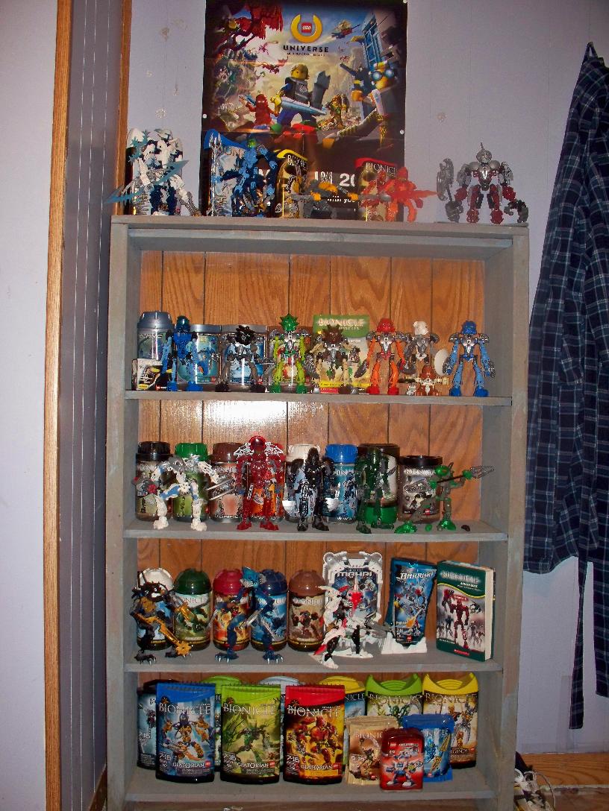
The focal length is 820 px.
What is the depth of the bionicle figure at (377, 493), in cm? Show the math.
Edges: (369, 444), (369, 532)
Actual span ≈ 19.9 cm
Span in the image = 532 - 444 = 88 px
Depth = focal length · actual span / span in the image = 820 · 19.9 / 88 = 185.4 cm
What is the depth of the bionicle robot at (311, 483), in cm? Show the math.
Edges: (310, 446), (305, 531)
Actual span ≈ 18.9 cm
Span in the image = √((310 - 305)² + (531 - 446)²) = 85 px
Depth = focal length · actual span / span in the image = 820 · 18.9 / 85 = 182.3 cm
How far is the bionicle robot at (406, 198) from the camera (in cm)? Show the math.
Edges: (415, 184), (384, 220)
Actual span ≈ 10.4 cm
Span in the image = √((415 - 384)² + (220 - 184)²) = 48 px
Depth = focal length · actual span / span in the image = 820 · 10.4 / 48 = 177.7 cm
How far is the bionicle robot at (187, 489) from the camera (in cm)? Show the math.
Edges: (135, 486), (227, 486)
Actual span ≈ 20.5 cm
Span in the image = 227 - 135 = 92 px
Depth = focal length · actual span / span in the image = 820 · 20.5 / 92 = 182.7 cm
